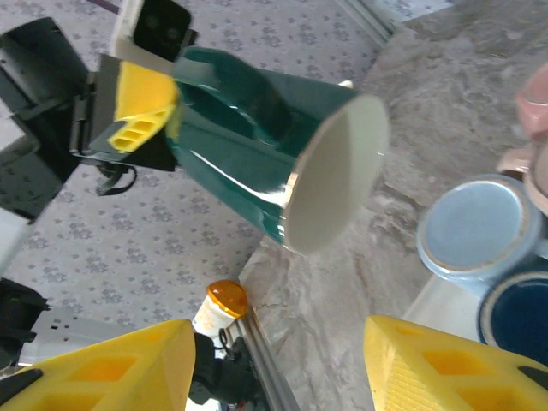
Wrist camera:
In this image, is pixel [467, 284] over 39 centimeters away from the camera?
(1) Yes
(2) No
(2) No

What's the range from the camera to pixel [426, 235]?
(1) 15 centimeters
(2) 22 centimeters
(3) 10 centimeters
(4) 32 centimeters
(4) 32 centimeters

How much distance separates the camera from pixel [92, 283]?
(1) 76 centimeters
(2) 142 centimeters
(1) 76 centimeters

